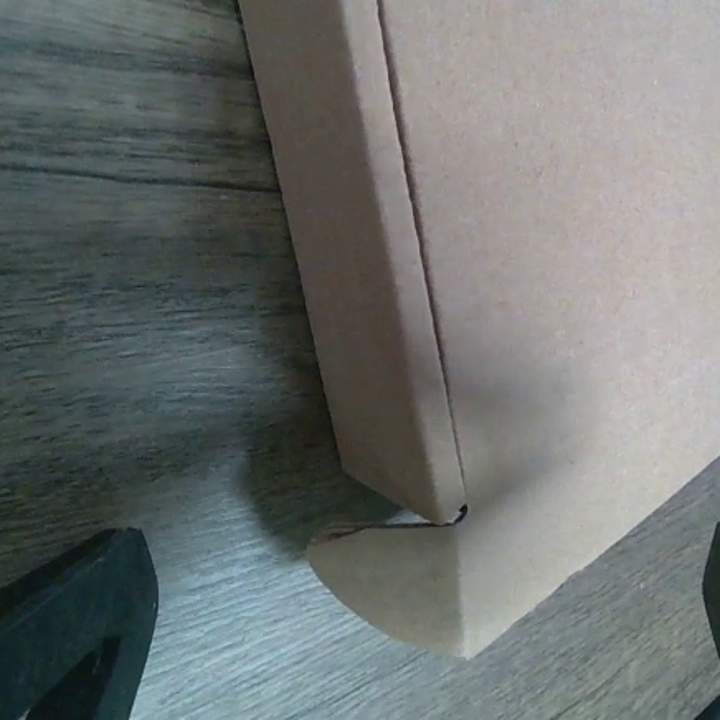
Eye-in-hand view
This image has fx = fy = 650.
Compared with the jaws, is the shallow brown cardboard box @ (x=575, y=154) on the left or the right? Right.
distance camera the shallow brown cardboard box @ (x=575, y=154) About 4.3 inches.
you need to point at the shallow brown cardboard box @ (x=575, y=154) - up or down in your camera picture? Up.
